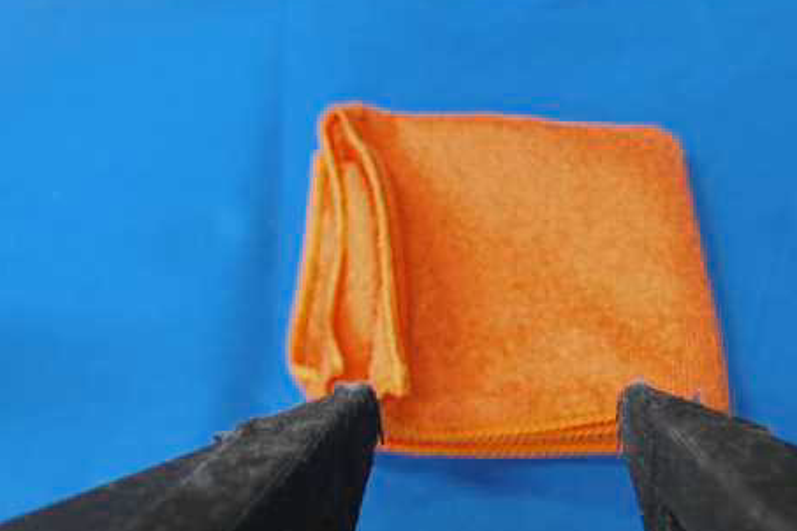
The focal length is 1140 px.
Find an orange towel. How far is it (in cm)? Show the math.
Pixel: (500, 268)
Opposite edges: (299, 273), (711, 301)
Apparent size = √((711 − 299)² + (301 − 273)²) = 413 px
Physical size ≈ 14.4 cm
Depth = focal length × physical size / apparent size = 1140 × 14.4 / 413 = 39.7 cm
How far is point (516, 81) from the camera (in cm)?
49.1
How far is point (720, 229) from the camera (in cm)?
43.0
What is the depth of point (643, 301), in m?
0.40
